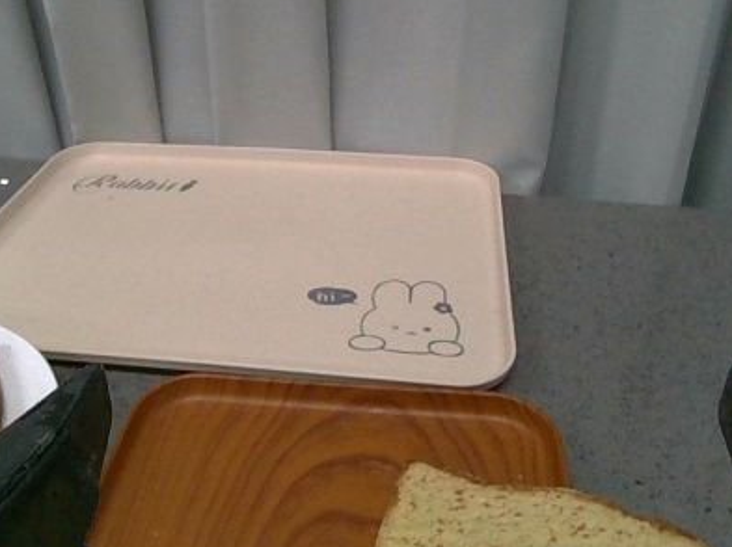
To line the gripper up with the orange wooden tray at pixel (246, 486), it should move 0.054 m left and 0.223 m down.
